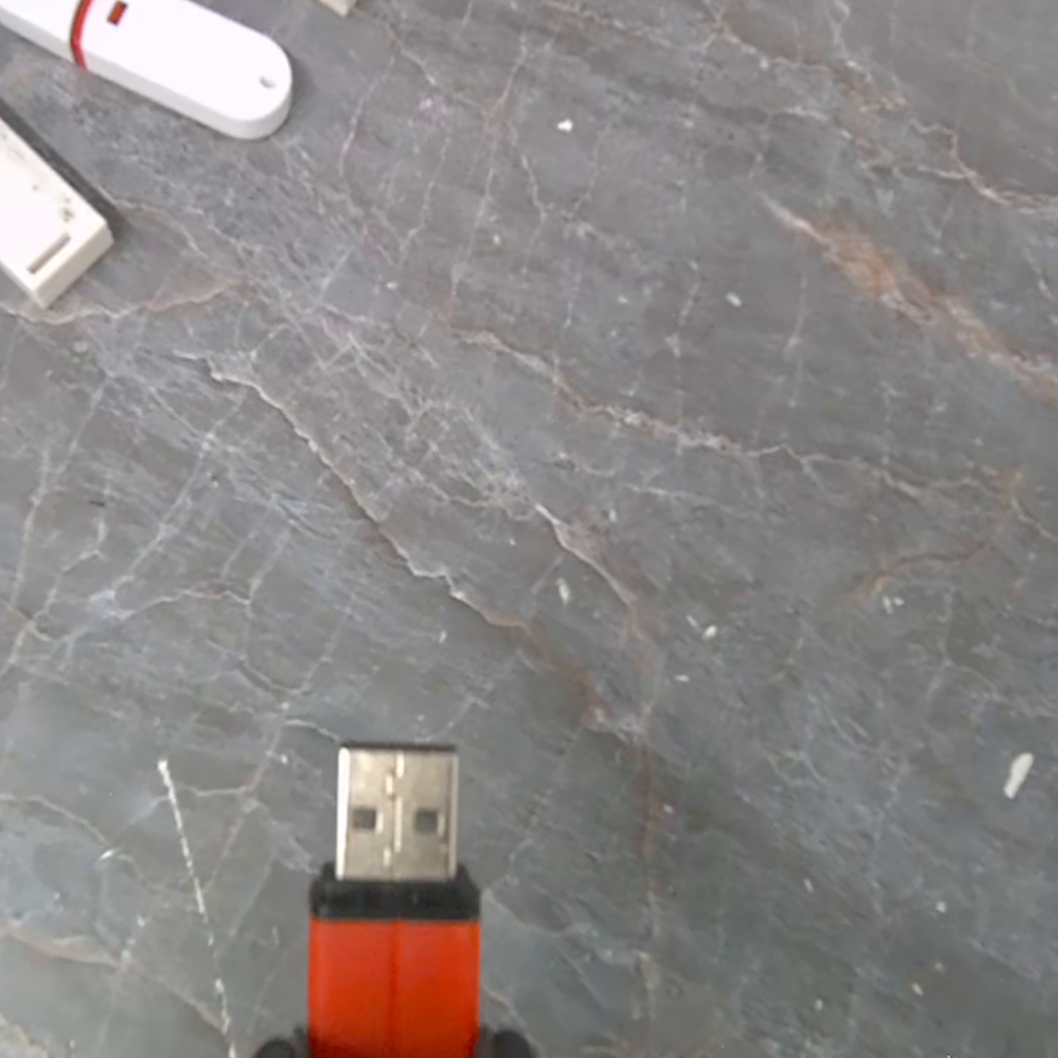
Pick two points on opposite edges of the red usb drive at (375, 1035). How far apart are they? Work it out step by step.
Physical span: about 1.5 cm
Opposite edges: (309, 1034), (476, 1038)
Span in the image = sqrt((476 - 309)^2 + (1038 - 1034)^2) = 167 px
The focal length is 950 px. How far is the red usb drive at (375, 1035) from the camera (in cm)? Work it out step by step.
Distance from the camera = focal length * physical span / span in the image = 950 * 1.5 / 167 = 8.5 cm
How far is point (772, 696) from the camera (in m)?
0.174
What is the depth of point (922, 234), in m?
0.197
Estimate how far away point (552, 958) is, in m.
0.161
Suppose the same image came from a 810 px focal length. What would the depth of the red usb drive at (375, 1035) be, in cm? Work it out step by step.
Distance from the camera = focal length * physical span / span in the image = 810 * 1.5 / 167 = 7.3 cm
